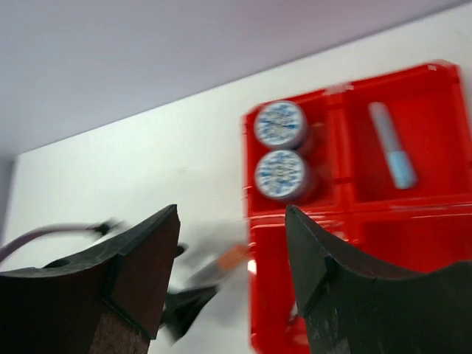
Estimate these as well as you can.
Question: From the wrist camera, does the pale blue stick show up left or right of the gripper?
Answer: Right, I think.

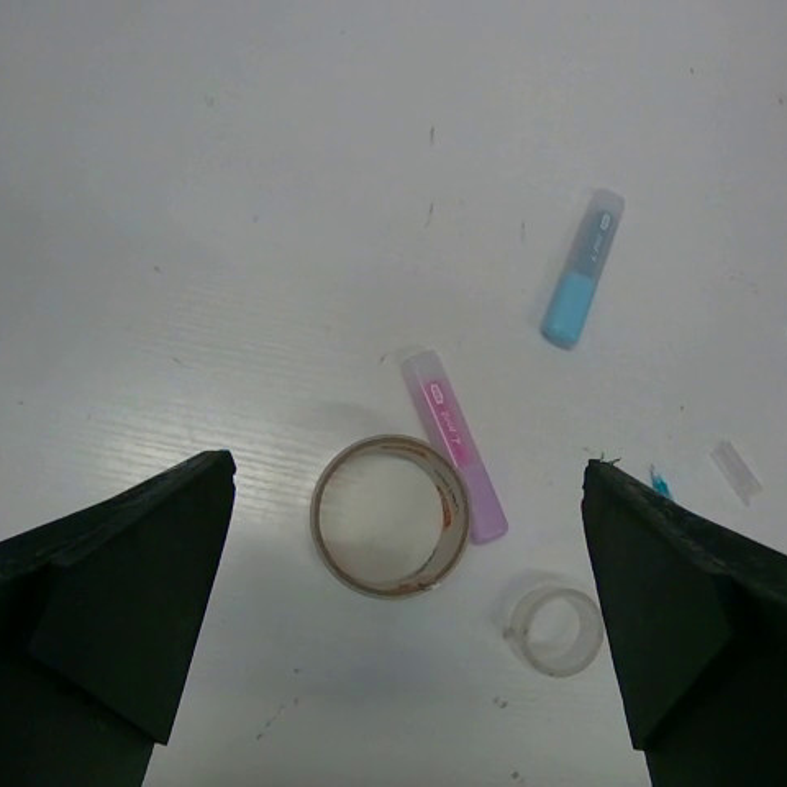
Question: From the wrist camera, does the pink stick near (454, 443) show up left or right of the gripper?
Answer: Right, I think.

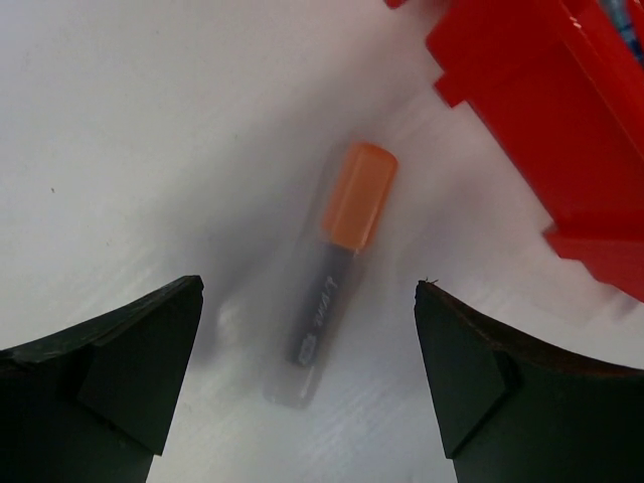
Question: From the wrist camera, does the orange-capped stick near (337, 262) show up left or right of the gripper?
Answer: Right, I think.

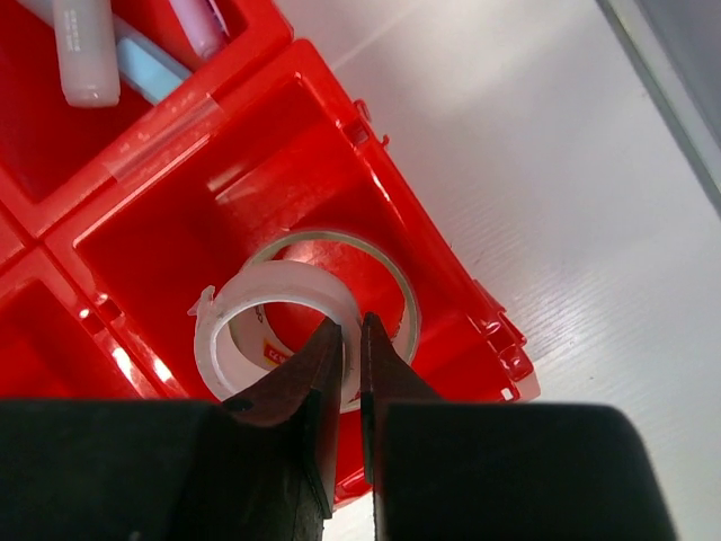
Question: From the wrist camera, does the metal rail near (676, 90) show up left or right of the gripper?
Answer: Right, I think.

